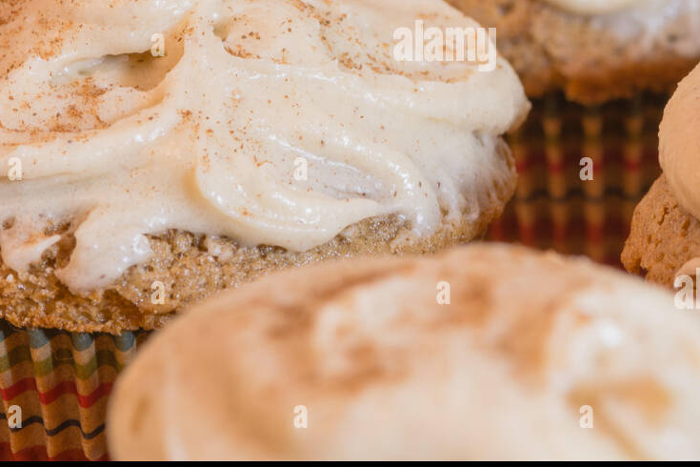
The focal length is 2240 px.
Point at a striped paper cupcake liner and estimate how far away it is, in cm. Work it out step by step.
Pixel: (581, 174)
Edge pixels: (530, 245), (642, 93)
Apparent span = sqrt((642 - 530)^2 + (245 - 93)^2) = 189 px
True span: about 2.4 cm
Depth = focal length * true span / apparent span = 2240 * 2.4 / 189 = 28.4 cm
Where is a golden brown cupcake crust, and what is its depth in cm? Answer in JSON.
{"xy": [548, 27], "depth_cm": 27.1}
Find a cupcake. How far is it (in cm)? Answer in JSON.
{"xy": [462, 369], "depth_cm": 18.4}
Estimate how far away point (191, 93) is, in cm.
23.1
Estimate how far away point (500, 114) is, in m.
0.248
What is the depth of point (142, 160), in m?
0.228
